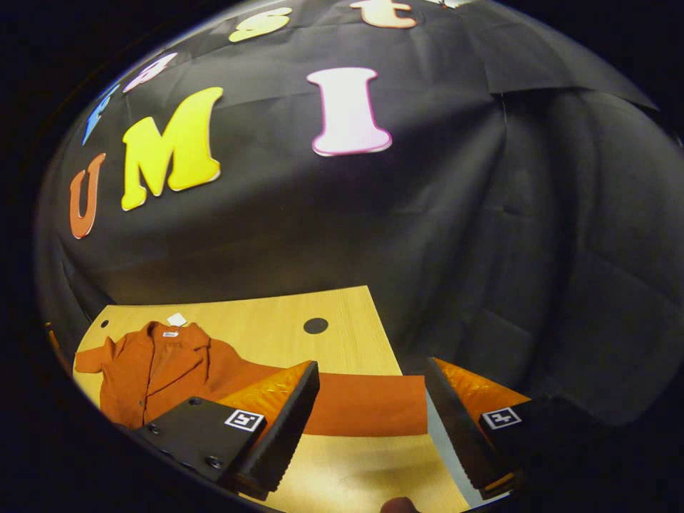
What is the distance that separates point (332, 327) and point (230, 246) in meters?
0.331

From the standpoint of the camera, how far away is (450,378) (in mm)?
99

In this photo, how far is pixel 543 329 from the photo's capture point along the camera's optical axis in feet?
1.366

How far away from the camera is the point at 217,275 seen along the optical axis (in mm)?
552

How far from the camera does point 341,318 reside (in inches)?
18.27

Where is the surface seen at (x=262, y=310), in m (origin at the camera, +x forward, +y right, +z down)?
(0.526, -0.199, 0.147)

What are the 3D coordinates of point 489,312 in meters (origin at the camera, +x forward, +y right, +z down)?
(0.606, 0.469, 0.205)

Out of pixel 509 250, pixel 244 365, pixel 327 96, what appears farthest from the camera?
pixel 509 250

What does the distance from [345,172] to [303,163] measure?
10.1cm

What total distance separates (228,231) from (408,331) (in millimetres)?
638

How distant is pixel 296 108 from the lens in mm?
418

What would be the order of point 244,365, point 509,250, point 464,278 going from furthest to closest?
point 464,278 > point 509,250 > point 244,365

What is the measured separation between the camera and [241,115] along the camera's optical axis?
0.402m

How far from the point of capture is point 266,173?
0.464 meters

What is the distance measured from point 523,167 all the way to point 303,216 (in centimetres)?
61.8

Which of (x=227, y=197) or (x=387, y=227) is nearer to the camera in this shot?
(x=227, y=197)

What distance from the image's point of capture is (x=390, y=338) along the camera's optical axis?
2.313ft

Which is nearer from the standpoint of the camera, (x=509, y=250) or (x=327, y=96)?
(x=327, y=96)

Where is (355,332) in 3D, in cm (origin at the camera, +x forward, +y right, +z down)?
(41.5, 2.4, 16.4)

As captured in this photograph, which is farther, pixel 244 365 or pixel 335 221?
pixel 335 221

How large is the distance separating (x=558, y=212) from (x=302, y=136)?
0.664m

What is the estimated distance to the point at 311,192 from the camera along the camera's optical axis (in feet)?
1.640

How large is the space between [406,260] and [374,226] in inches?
5.50
